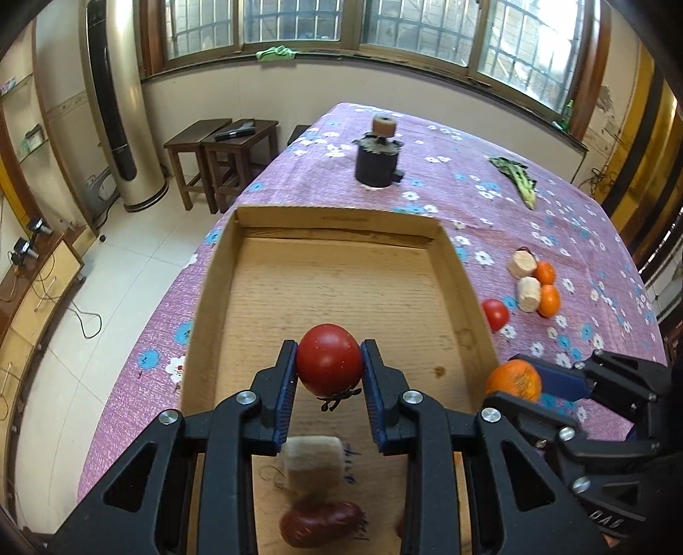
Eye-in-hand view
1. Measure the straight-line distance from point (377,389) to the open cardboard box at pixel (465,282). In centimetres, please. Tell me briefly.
Around 16 centimeters, point to point.
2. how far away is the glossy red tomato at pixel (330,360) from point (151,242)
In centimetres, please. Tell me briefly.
I'd say 158 centimeters.
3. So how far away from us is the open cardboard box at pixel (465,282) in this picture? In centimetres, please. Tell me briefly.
21 centimeters.
